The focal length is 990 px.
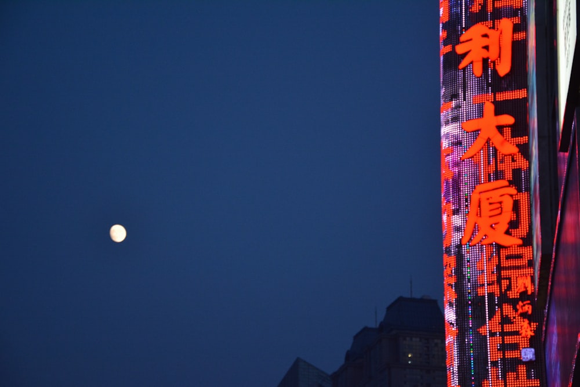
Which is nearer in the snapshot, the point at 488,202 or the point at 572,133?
the point at 572,133

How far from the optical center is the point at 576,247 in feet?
35.1

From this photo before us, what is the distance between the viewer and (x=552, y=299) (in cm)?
1466

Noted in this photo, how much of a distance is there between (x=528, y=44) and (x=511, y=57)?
56.2 feet

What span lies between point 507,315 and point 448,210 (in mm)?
4712

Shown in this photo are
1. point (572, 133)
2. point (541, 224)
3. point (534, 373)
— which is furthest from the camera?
point (534, 373)

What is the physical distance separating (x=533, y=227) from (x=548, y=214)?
2513mm

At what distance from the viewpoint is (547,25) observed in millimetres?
15812

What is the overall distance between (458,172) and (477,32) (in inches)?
207

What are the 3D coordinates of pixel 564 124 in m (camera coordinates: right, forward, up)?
(3.05, 10.98, 0.77)

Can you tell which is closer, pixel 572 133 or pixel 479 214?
pixel 572 133

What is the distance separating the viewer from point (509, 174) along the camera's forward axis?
35.0 metres

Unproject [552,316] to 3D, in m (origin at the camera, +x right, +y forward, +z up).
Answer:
(3.93, 14.83, -1.84)

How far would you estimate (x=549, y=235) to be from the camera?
52.3 feet

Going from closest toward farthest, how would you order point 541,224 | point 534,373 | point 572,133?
point 572,133
point 541,224
point 534,373

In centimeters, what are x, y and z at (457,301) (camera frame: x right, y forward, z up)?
(620, 3653, -400)

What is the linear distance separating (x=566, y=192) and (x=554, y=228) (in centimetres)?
446

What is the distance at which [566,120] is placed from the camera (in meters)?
10.9

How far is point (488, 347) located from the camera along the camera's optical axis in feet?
115

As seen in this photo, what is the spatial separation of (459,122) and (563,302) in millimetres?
25120

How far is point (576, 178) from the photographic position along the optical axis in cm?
1036

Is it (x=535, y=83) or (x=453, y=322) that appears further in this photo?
(x=453, y=322)

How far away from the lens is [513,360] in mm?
34156
